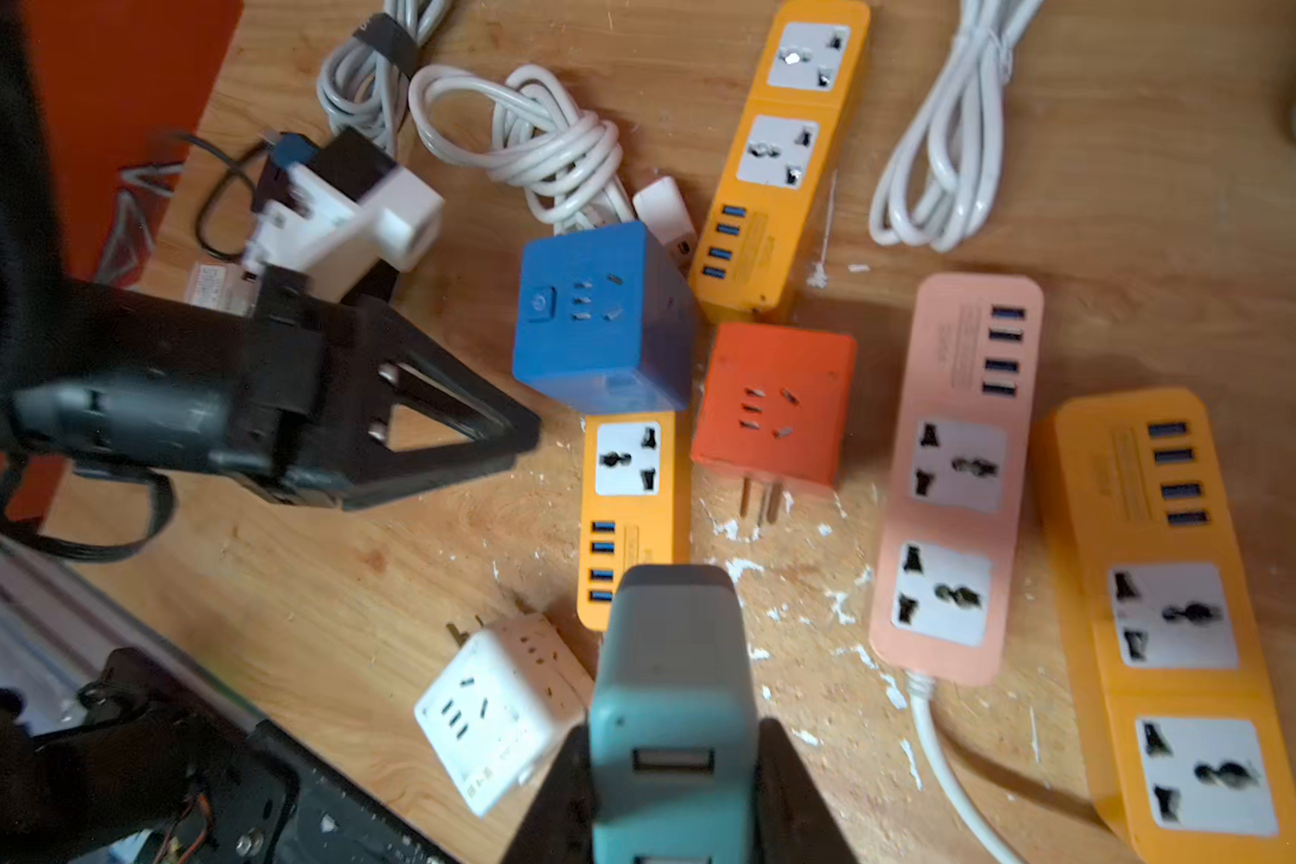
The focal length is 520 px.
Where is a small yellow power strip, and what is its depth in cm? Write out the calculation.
Location: (811, 63)
Edges: (733, 144), (824, 173)
Span in pixels = √((824 - 733)² + (173 - 144)²) = 96 px
True span ≈ 5.0 cm
Depth = focal length × true span / span in pixels = 520 × 5.0 / 96 = 27.1 cm
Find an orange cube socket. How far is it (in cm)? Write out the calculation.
Location: (770, 430)
Edges: (761, 480), (786, 326)
Span in pixels = √((786 - 761)² + (480 - 326)²) = 156 px
True span ≈ 6.1 cm
Depth = focal length × true span / span in pixels = 520 × 6.1 / 156 = 20.3 cm
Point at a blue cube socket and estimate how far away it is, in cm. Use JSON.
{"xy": [605, 324], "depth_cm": 20.6}
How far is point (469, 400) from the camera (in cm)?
22.0
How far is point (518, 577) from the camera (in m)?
0.30
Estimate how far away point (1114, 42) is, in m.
0.25
